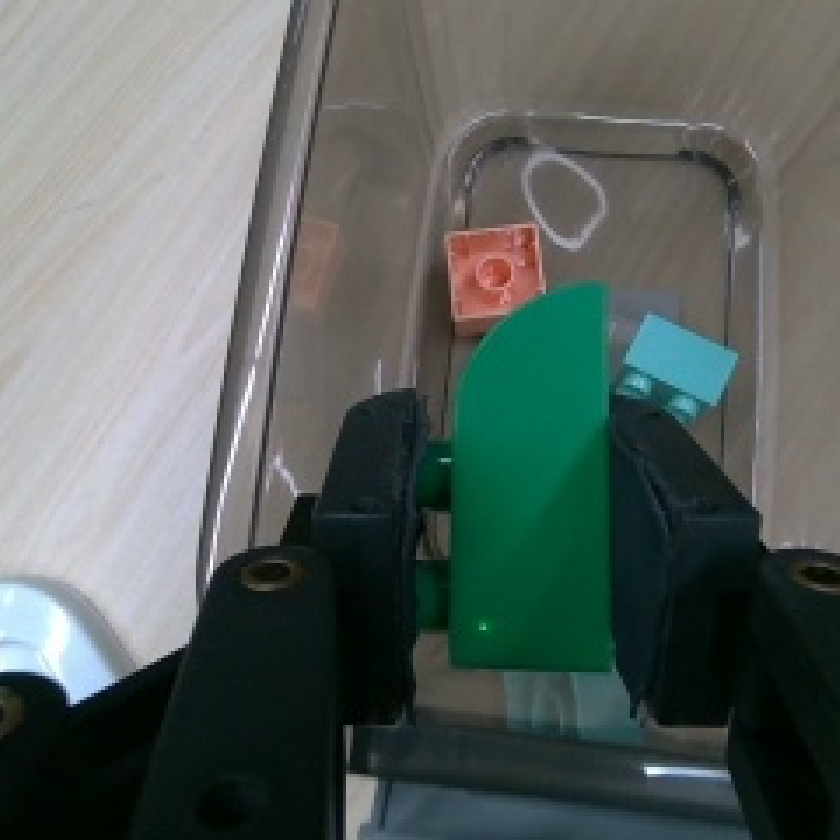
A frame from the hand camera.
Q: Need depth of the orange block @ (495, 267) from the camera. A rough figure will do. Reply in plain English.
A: The distance between the camera and the orange block @ (495, 267) comes out to 262 mm.
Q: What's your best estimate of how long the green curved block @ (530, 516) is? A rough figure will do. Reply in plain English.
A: The object referred to as the green curved block @ (530, 516) is roughly 46 mm long.
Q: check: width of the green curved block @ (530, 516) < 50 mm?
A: Yes.
